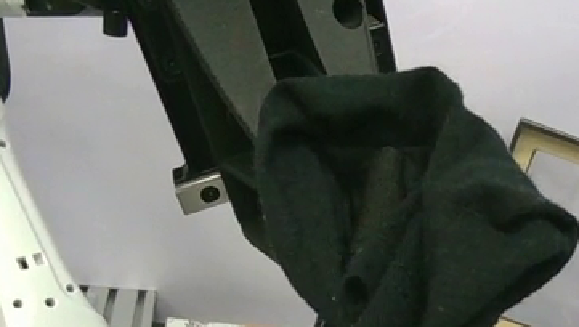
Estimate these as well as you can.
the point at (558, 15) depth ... 0.700 metres
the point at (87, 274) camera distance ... 0.785 metres
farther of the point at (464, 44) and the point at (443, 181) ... the point at (464, 44)
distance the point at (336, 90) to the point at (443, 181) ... 0.033 metres
